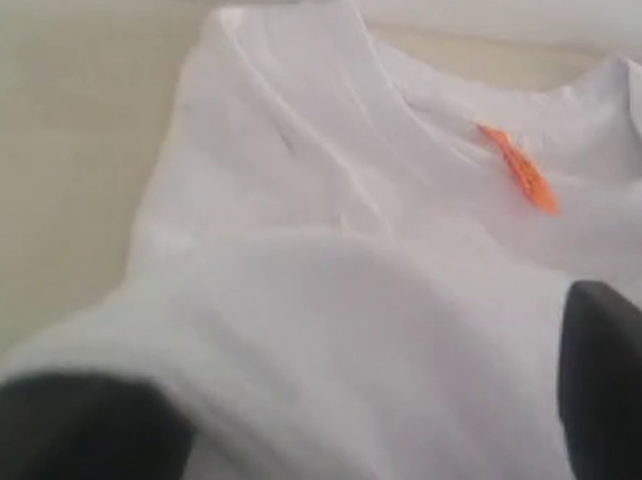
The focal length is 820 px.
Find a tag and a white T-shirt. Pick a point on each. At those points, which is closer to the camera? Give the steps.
Tag: at (533, 185), depth ≈ 34.2 cm
White T-shirt: at (323, 241), depth ≈ 28.7 cm
Comparison: 28.7 < 34.2
Closer: white T-shirt
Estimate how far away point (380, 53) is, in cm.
35.5
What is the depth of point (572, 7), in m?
0.391
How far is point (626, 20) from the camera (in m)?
0.411
